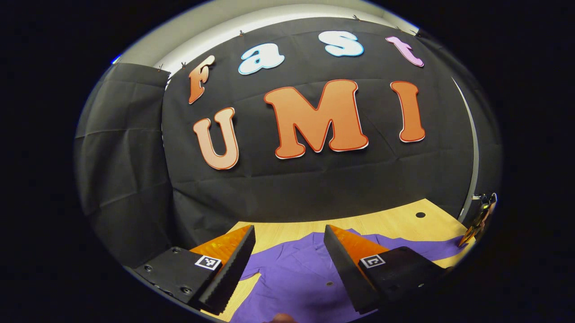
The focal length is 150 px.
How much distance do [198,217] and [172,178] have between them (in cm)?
37.0

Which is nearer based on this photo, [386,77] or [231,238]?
[231,238]

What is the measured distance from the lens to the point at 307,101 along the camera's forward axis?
51.6cm

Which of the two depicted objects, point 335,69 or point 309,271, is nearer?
point 309,271

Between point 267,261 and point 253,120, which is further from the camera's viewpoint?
point 253,120

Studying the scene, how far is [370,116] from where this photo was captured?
0.470 meters

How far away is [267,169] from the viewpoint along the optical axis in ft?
2.168

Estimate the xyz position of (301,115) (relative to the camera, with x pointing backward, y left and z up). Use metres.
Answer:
(-0.538, -0.054, 0.226)

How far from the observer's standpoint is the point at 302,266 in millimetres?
373

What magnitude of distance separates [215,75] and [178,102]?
384mm

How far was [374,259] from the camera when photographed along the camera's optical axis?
0.063 metres

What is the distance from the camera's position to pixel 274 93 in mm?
533

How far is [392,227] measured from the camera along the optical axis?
0.457 metres

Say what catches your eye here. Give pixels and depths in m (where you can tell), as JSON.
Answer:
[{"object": "wooden table", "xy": [399, 221], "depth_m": 0.469}, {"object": "purple shirt", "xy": [296, 278]}]

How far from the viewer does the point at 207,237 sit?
0.812 m

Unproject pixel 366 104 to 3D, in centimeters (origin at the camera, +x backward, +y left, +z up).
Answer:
(-46.0, -31.2, 27.1)

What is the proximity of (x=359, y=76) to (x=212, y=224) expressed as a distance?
129.0 cm

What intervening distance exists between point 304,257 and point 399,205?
1.928 ft
